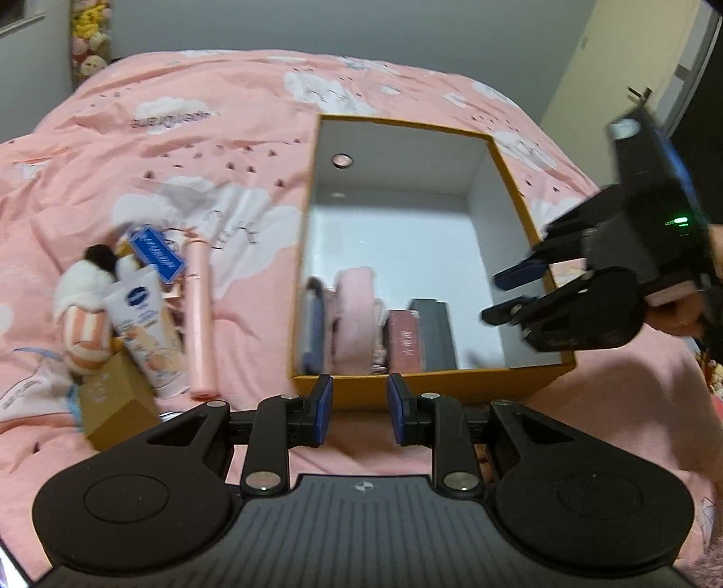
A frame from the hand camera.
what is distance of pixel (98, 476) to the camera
49 millimetres

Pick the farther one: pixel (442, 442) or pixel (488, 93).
Pixel (488, 93)

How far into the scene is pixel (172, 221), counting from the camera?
359 millimetres

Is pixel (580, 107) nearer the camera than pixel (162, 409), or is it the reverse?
Pixel (162, 409)

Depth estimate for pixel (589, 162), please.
1744 millimetres

